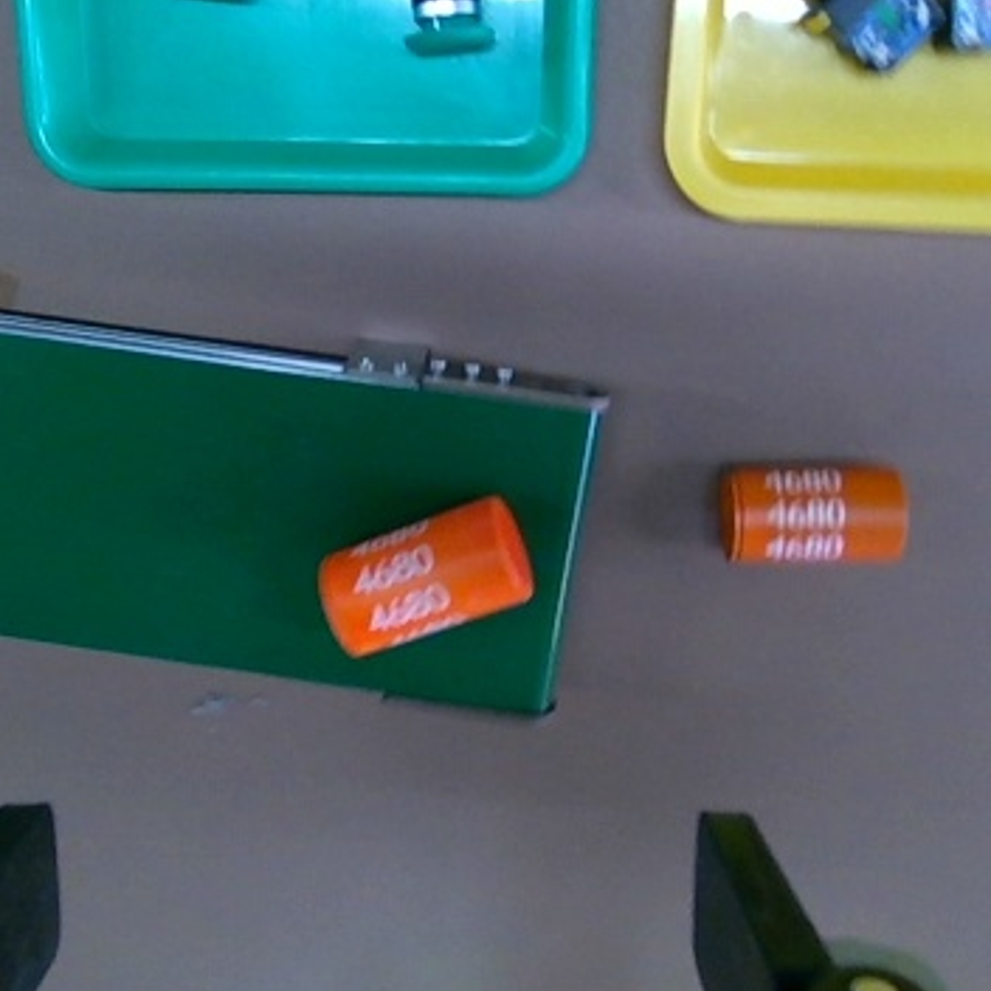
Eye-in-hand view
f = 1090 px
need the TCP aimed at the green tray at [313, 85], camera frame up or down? up
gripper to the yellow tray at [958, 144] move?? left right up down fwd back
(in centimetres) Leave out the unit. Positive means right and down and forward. (23.9, -15.5, 34.1)
